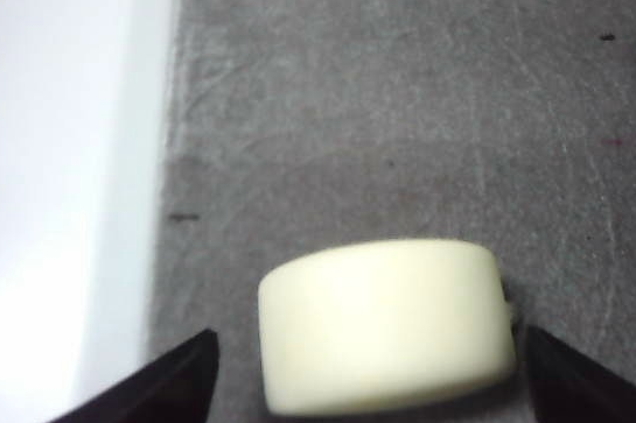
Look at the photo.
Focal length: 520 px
1. Estimate the sideways and vertical offset of the smooth cream-white pillow-shaped bun from the gripper's line of sight.
0.001 m right, 0.013 m up
2. Checking: how far is the smooth cream-white pillow-shaped bun from my camera right now?
A) 0.107 m
B) 0.161 m
C) 0.071 m
A) 0.107 m
